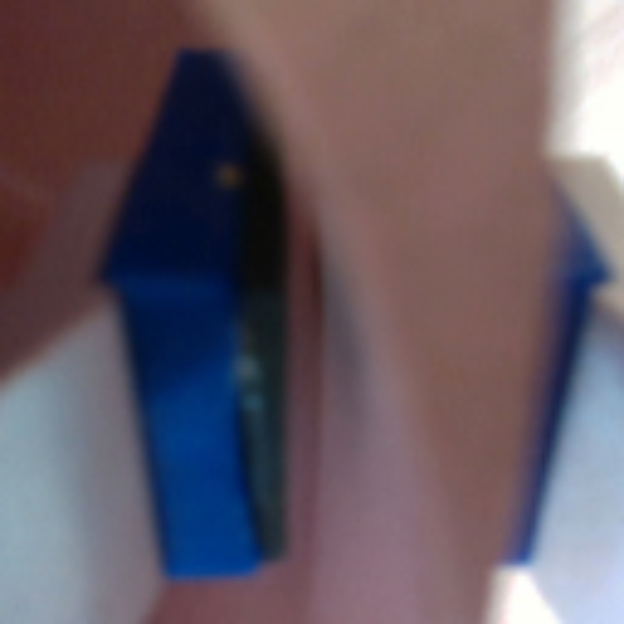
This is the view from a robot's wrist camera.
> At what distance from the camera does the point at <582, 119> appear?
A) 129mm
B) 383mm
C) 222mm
A
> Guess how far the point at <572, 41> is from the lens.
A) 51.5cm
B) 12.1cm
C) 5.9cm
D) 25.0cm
B
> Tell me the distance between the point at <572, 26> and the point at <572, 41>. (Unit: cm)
0.2cm
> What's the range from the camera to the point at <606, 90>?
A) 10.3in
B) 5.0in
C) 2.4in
B
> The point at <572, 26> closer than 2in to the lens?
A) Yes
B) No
B
